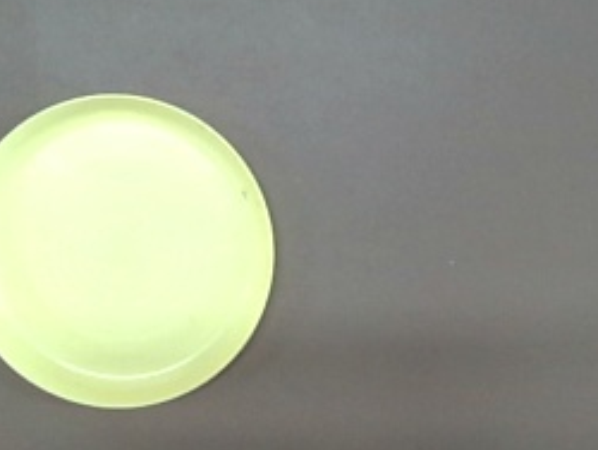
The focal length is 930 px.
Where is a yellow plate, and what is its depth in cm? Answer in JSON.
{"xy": [113, 233], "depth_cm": 55.6}
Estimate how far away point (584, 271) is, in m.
0.565
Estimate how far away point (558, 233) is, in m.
0.563
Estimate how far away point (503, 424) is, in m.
0.576
